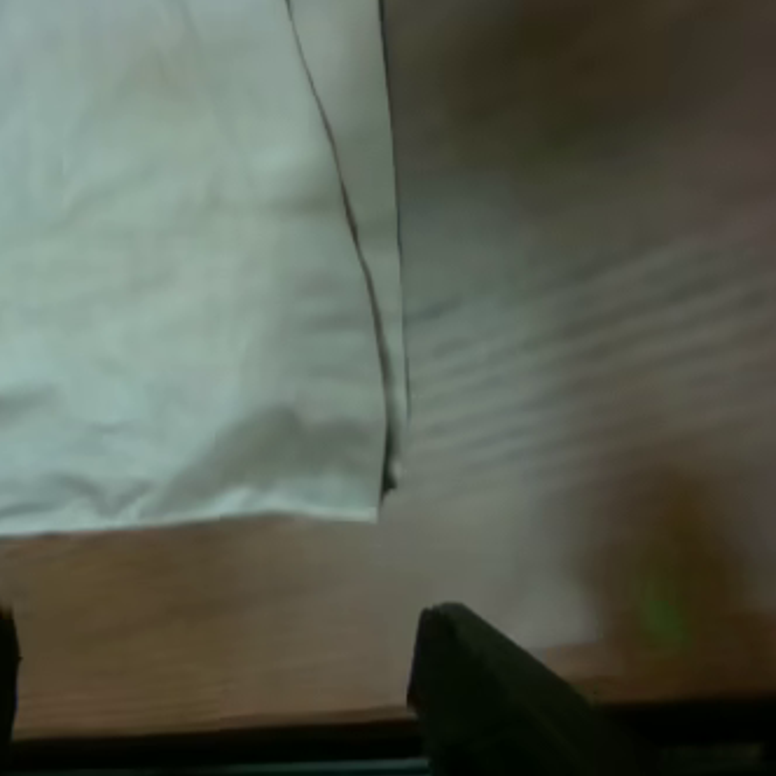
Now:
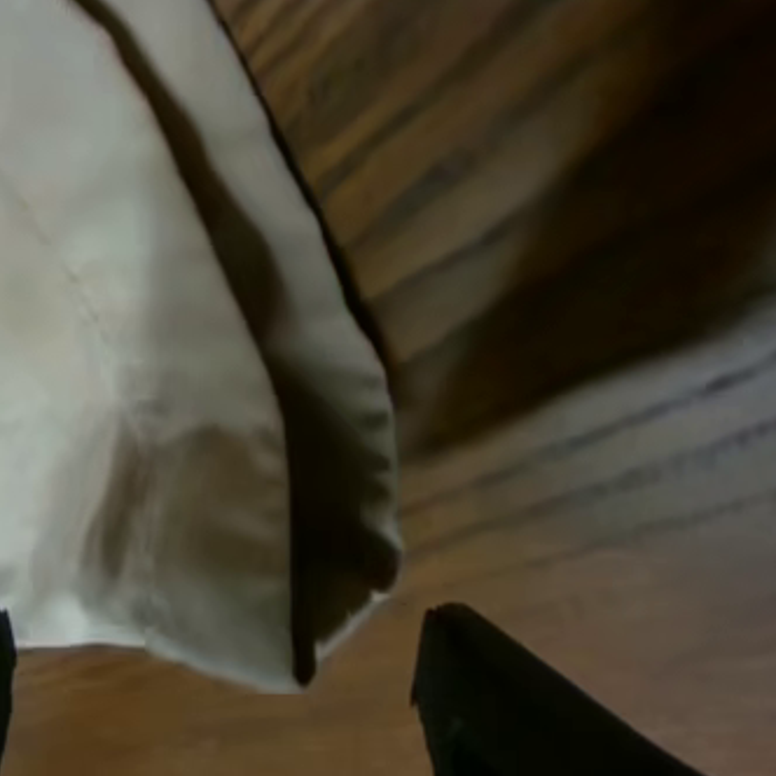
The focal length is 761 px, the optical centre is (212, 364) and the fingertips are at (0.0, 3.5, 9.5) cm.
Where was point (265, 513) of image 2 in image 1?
[372, 453]
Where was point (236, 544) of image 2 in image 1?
[355, 464]
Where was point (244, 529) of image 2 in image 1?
[360, 459]
